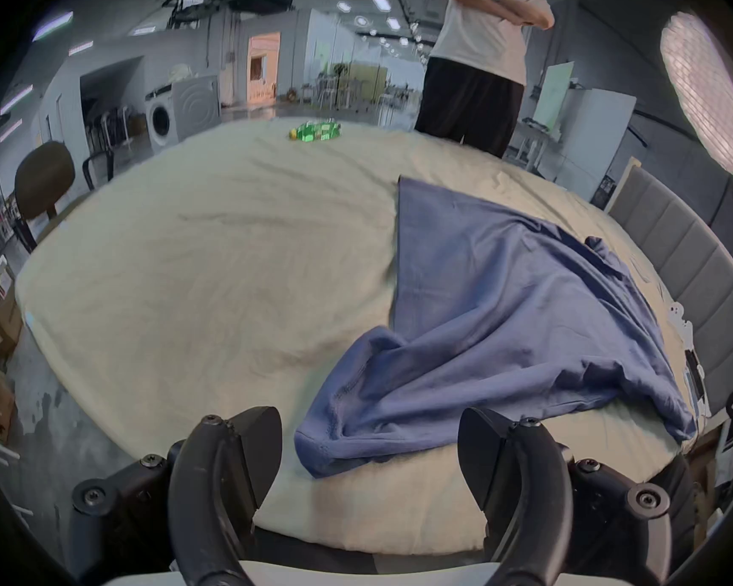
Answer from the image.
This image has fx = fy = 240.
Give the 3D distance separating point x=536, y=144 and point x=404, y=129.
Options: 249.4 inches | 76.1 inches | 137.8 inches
137.8 inches
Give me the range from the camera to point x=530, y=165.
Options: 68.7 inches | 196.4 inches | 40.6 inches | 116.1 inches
116.1 inches
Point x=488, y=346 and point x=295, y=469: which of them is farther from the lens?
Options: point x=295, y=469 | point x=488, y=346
point x=488, y=346
